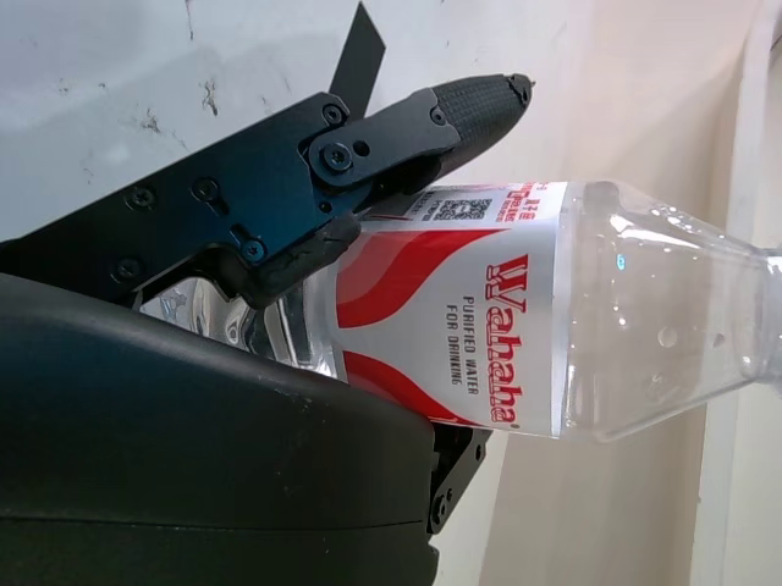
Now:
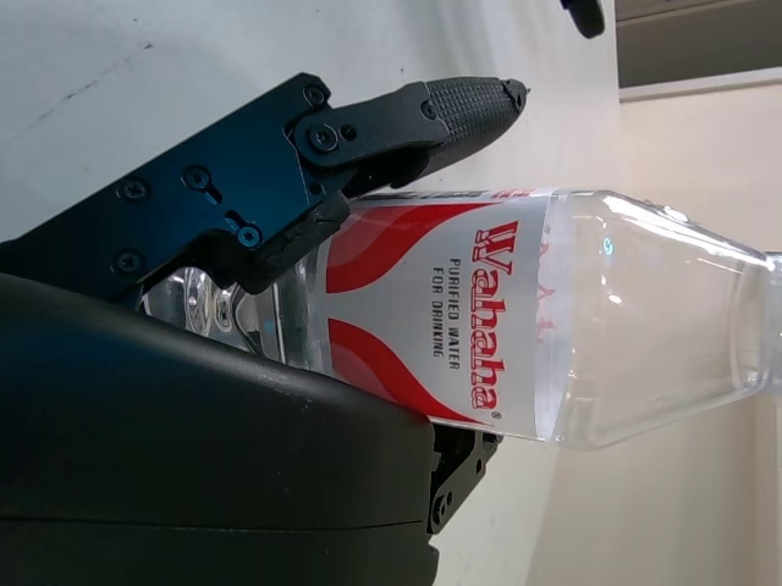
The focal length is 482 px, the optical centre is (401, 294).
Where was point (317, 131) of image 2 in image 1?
on the gripper
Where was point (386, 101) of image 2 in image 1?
on the gripper
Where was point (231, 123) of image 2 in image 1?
on the gripper
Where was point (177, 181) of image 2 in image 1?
on the gripper
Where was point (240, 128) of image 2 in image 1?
on the gripper
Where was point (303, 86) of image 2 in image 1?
on the gripper
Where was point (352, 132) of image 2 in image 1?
on the gripper
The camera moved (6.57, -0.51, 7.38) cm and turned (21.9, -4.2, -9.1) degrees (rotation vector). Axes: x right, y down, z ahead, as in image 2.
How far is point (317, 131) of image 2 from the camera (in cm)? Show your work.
In image 1: it moves with the camera, so can't triangulate
Estimated depth ≈ 8.1 cm
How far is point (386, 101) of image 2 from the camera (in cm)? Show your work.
In image 1: it moves with the camera, so can't triangulate
Estimated depth ≈ 8.9 cm
